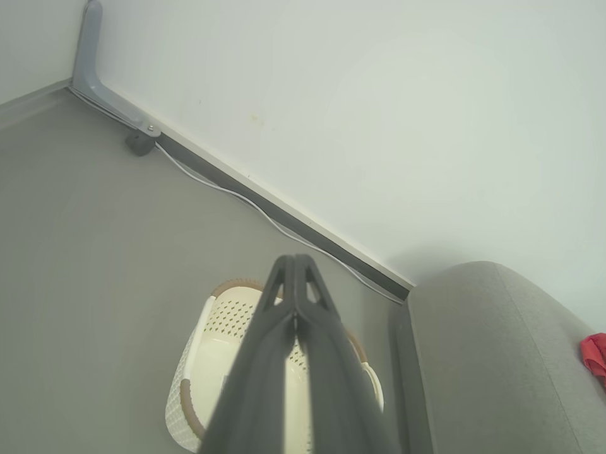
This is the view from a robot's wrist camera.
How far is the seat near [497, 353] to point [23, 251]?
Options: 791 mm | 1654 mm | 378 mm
791 mm
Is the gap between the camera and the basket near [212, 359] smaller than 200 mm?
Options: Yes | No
No
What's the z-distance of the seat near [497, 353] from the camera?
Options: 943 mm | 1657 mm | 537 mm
537 mm
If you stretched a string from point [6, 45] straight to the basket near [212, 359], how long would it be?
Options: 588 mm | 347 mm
588 mm
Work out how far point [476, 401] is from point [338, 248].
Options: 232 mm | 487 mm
487 mm
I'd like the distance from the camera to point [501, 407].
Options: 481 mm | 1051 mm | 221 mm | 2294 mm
481 mm
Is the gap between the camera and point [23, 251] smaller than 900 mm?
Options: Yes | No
Yes
